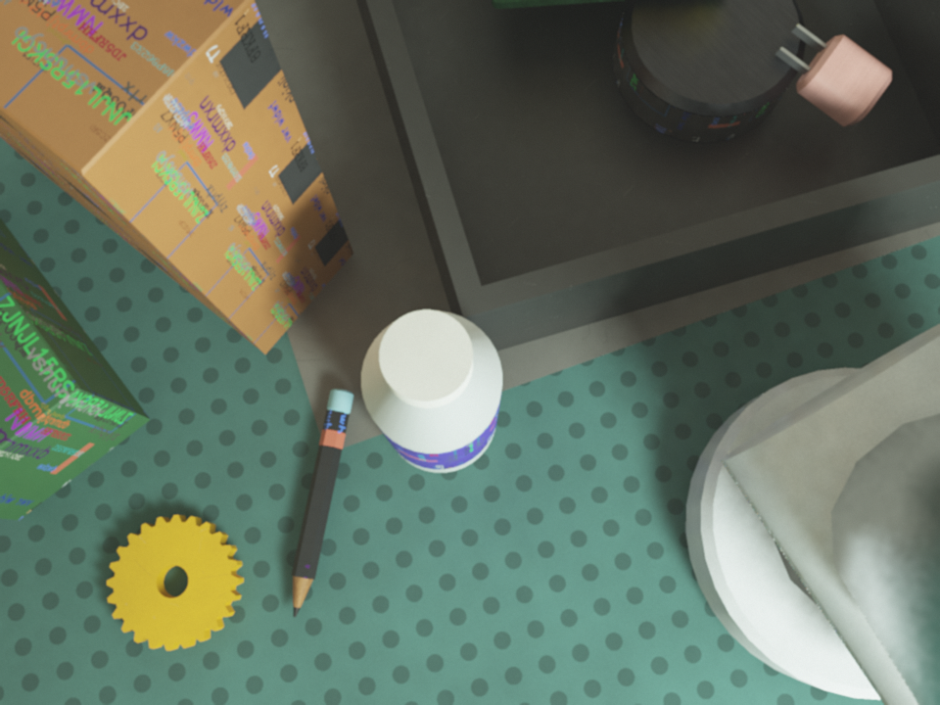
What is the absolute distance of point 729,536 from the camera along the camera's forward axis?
36.4 centimetres

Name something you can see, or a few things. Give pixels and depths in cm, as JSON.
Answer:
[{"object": "pencil", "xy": [320, 494], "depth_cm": 39.2}, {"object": "gear", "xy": [149, 590], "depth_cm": 38.5}]

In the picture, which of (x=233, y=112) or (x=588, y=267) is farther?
(x=588, y=267)

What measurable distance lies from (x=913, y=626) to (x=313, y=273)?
29.7 centimetres

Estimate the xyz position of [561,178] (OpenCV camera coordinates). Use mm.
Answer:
(44, -84, 432)

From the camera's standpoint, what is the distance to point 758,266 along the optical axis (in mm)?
407

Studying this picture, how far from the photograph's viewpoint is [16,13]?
0.232m

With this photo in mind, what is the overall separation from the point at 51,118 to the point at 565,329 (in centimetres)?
24.6

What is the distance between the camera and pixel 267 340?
0.406 metres

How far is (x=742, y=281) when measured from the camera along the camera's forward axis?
423 millimetres

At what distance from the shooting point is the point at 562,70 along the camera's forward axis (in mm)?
445

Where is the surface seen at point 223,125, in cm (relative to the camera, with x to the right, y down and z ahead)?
(-7.1, -6.6, 26.1)

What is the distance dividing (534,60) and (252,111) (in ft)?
0.708

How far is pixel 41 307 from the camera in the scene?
1.230 ft

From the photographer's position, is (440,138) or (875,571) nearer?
(875,571)

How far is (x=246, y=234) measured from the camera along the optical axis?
31.9 cm

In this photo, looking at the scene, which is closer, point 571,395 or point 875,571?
point 875,571

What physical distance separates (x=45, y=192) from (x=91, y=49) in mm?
235
